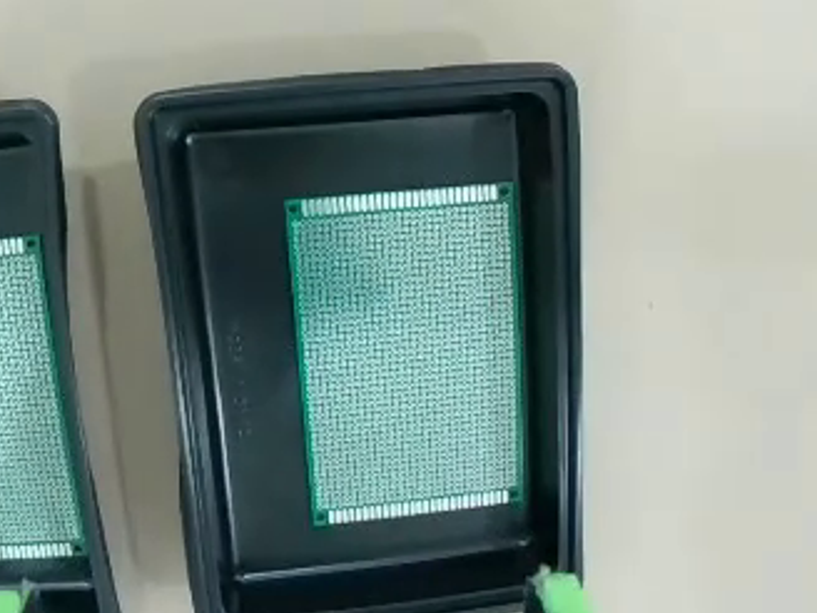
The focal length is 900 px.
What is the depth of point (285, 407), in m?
0.318
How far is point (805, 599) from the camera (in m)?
0.353
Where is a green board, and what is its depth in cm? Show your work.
Position in the image: (409, 305)
Endpoints: (399, 193), (425, 511)
Size in the image = sqrt((425 - 399)^2 + (511 - 193)^2) = 319 px
Physical size ≈ 11.8 cm
Distance from the camera = focal length * physical size / size in the image = 900 * 11.8 / 319 = 33.3 cm
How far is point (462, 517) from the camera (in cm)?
33.1
